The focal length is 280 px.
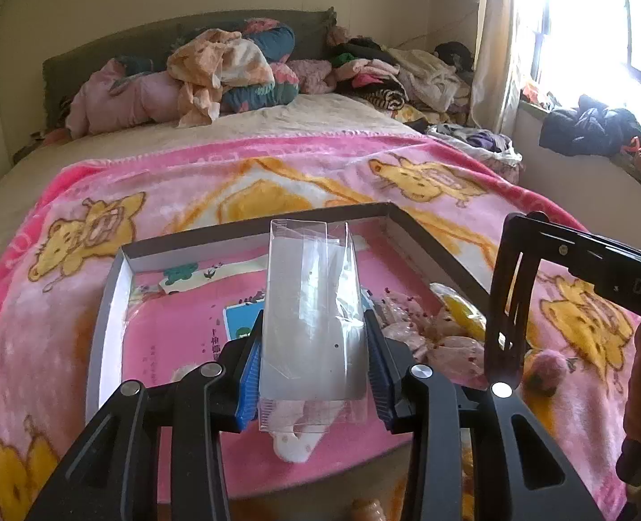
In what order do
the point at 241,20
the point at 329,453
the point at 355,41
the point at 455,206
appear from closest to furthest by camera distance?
the point at 329,453
the point at 455,206
the point at 241,20
the point at 355,41

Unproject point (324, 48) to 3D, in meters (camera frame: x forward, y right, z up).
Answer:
(1.460, 0.038, 1.428)

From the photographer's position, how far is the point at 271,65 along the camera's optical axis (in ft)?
2.90

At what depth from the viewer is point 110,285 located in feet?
0.61

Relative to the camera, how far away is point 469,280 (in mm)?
218

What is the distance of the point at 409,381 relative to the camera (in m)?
0.07

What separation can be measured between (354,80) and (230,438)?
65.03 inches

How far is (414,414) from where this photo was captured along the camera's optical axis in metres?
0.07

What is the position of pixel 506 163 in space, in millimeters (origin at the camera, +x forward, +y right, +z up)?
(1052, 902, 459)

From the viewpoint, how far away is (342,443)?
5.68 inches

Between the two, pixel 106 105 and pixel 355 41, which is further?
pixel 355 41

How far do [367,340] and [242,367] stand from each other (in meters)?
0.05

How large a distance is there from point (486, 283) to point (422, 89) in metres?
1.52

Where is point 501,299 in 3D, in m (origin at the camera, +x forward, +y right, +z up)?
(0.130, 0.102, -0.023)

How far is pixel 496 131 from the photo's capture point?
4.332ft

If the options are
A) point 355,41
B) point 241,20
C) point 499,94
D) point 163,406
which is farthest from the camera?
point 355,41

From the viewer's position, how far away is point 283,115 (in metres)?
0.84

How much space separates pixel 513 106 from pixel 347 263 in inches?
75.51

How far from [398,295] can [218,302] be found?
16.0 cm

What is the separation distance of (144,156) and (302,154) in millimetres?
355

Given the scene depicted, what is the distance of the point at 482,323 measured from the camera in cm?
17.1

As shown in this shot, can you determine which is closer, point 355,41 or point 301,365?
point 301,365

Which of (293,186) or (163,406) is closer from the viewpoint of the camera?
(163,406)
